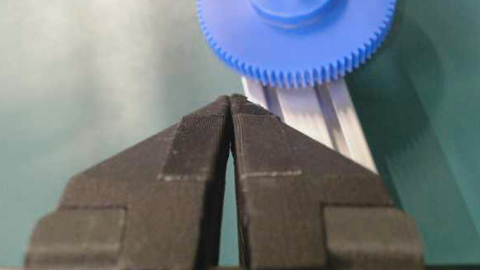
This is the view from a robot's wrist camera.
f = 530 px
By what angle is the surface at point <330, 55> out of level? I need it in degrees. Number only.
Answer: 3
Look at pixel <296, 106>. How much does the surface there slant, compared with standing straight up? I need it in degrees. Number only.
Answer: 87
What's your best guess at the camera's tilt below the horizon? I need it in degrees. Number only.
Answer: 64
